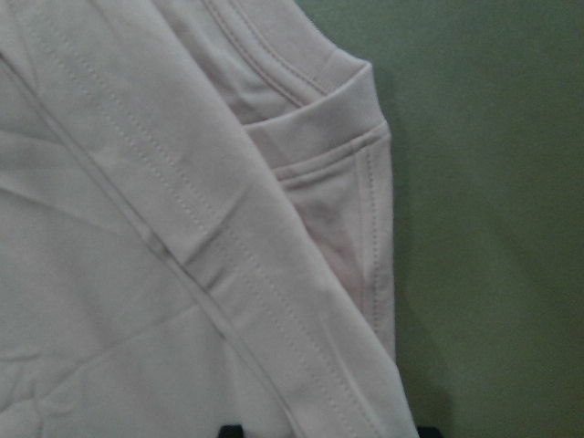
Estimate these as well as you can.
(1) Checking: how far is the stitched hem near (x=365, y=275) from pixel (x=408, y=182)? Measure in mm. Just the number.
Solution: 34
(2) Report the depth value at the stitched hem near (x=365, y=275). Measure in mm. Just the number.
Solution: 140
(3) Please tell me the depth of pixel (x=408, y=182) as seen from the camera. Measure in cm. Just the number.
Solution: 14.0
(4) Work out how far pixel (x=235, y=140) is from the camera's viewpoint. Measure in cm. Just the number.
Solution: 13.9
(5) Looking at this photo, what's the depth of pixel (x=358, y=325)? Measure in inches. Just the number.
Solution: 5.5
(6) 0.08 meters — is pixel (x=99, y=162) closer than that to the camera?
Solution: no
